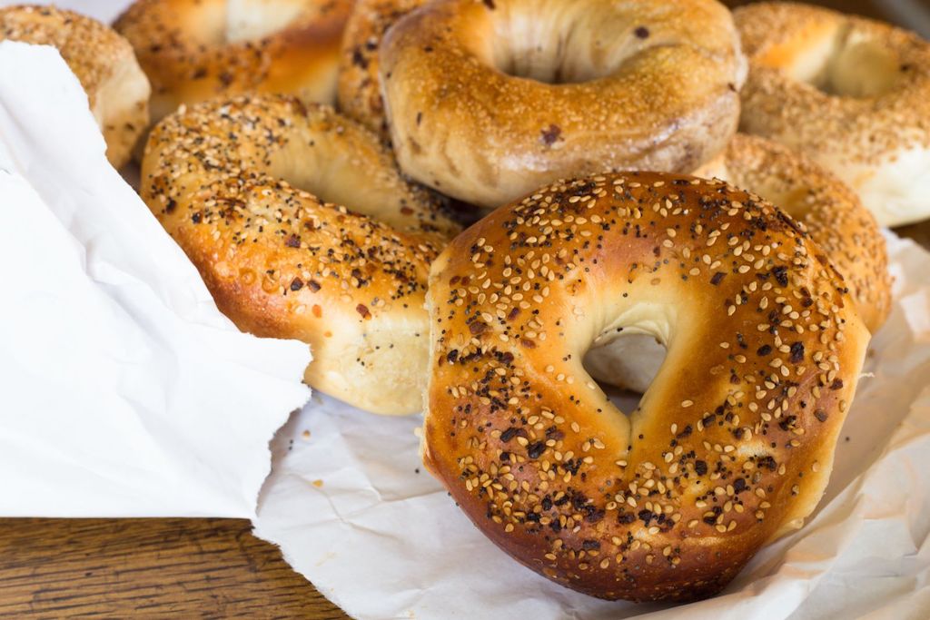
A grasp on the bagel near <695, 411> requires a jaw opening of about 11 centimeters.
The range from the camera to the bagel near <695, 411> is 31 centimeters.
